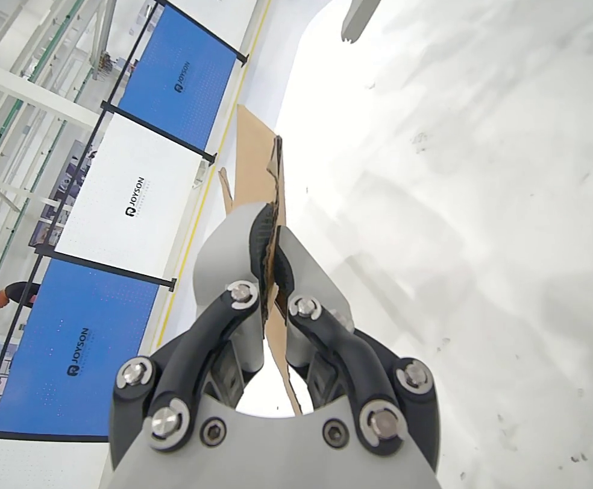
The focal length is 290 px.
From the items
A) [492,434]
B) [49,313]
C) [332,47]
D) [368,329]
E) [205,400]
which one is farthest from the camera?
[49,313]

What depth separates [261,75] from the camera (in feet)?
9.04

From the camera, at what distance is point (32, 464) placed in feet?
6.12

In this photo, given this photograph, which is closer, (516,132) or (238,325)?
(238,325)

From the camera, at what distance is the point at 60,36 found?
3.76m

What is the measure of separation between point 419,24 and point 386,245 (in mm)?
284

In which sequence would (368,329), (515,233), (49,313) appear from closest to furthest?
(515,233), (368,329), (49,313)

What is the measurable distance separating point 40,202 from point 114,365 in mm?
3259

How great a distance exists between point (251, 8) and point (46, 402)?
15.073 ft

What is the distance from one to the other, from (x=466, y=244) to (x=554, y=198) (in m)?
0.06

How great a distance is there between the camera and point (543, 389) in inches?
6.76

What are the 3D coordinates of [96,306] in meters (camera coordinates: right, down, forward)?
(-1.601, 0.497, 2.172)

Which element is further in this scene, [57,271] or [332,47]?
[57,271]

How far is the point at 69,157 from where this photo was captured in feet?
12.78

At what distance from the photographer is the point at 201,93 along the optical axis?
290.5 cm

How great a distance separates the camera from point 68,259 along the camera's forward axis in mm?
2067

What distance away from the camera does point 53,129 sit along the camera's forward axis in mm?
3792

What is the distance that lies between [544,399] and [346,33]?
1.024 feet

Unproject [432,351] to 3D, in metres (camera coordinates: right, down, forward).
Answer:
(0.103, 0.080, 0.225)

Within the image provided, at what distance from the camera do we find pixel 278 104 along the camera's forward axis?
2.24 metres

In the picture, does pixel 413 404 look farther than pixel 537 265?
No

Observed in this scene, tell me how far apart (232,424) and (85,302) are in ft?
8.78

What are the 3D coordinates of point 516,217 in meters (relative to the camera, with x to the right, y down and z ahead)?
(0.156, -0.019, 0.210)
